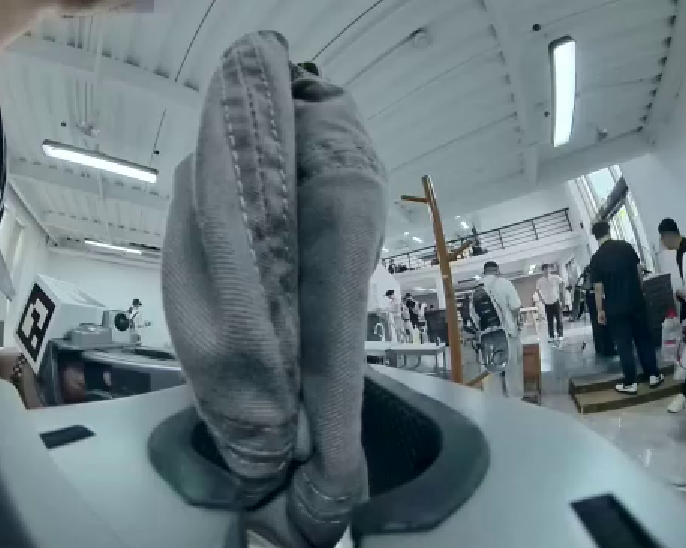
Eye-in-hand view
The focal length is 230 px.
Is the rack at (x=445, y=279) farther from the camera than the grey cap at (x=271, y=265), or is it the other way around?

rack

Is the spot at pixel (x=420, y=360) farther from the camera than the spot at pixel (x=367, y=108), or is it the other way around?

spot at pixel (x=420, y=360)

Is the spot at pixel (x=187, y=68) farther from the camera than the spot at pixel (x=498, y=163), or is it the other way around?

spot at pixel (x=498, y=163)

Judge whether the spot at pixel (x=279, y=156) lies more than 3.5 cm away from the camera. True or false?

true

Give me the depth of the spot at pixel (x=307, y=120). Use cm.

6

